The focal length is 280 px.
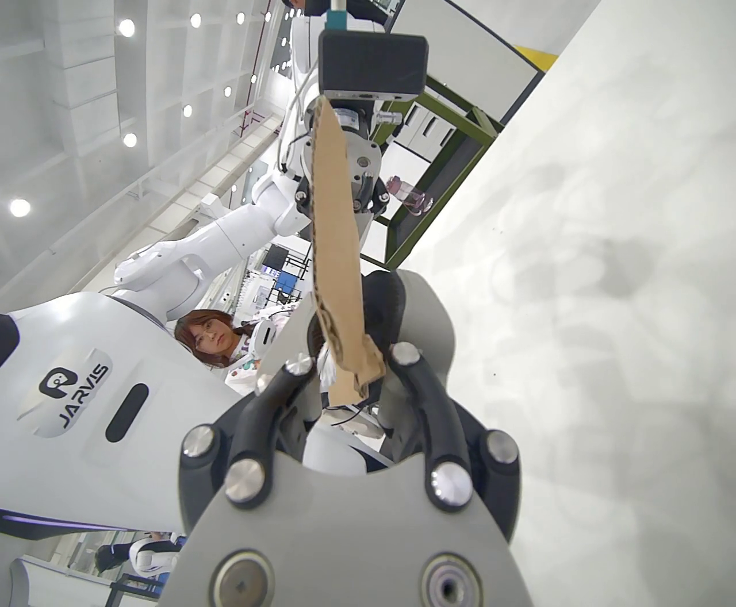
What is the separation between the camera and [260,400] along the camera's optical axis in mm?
74

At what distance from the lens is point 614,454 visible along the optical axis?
7.80 inches

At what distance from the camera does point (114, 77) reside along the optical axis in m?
3.445

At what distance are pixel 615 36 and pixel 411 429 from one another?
1.713ft

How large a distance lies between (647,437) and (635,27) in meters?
0.447

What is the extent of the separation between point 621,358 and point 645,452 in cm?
7.4

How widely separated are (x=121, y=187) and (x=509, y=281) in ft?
19.622

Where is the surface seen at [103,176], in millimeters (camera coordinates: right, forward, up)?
(-3953, 3932, 1663)

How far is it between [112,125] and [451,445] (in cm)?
572.7

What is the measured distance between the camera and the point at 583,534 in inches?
7.60

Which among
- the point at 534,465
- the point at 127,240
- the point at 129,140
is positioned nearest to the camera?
the point at 534,465

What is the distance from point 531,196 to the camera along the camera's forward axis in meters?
0.375

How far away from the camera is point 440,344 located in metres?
0.097

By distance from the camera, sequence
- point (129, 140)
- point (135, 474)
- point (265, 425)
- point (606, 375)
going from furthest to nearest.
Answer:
1. point (129, 140)
2. point (135, 474)
3. point (606, 375)
4. point (265, 425)

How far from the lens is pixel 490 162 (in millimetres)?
496

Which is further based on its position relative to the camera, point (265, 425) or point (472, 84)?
point (472, 84)

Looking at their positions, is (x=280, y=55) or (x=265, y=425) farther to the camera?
(x=280, y=55)

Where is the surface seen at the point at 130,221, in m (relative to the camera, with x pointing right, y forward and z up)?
(-4.159, 4.724, 1.153)

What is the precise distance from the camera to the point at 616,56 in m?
0.298

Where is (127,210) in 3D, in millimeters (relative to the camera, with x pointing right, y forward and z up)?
(-4106, 4594, 1325)

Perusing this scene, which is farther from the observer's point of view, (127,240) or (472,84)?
(127,240)

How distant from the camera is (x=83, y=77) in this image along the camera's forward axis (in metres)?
3.074

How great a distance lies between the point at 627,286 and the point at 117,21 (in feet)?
18.293
